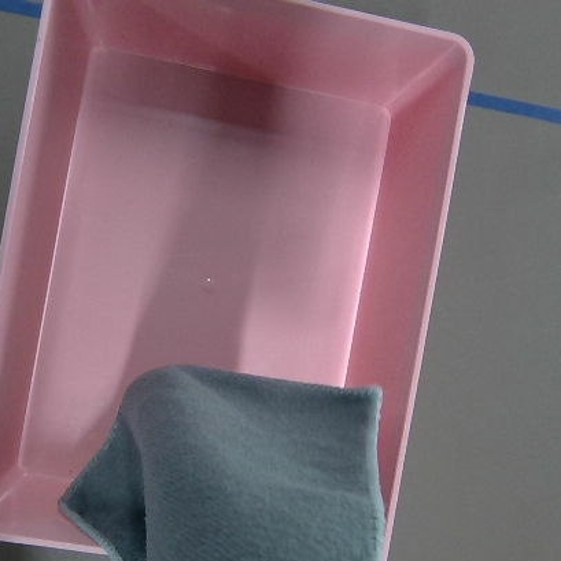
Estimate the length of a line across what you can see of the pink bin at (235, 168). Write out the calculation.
Actual size ≈ 24.3 cm
Opposite edges: (2, 244), (426, 318)
Size in pixels = √((426 - 2)² + (318 - 244)²) = 430 px
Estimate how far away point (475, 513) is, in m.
0.48
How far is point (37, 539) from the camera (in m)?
0.35
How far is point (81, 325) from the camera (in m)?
0.45
